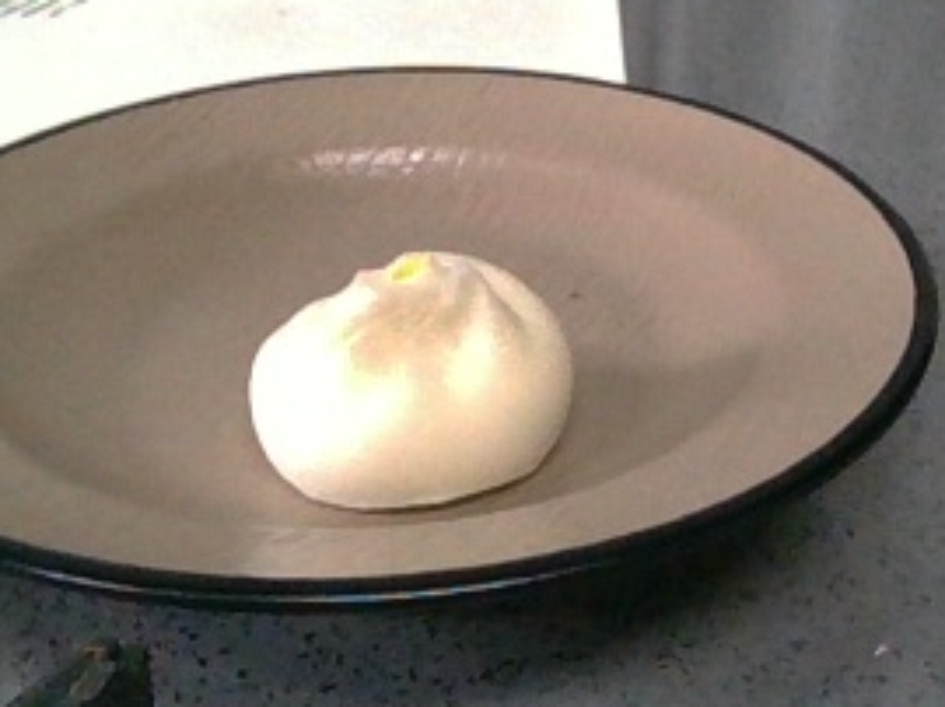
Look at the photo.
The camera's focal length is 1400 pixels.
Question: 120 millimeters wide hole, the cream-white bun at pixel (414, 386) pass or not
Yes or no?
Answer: yes

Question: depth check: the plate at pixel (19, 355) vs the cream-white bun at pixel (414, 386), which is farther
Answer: the plate

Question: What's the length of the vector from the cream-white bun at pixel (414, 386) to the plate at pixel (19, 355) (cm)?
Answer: approx. 10.0 centimeters

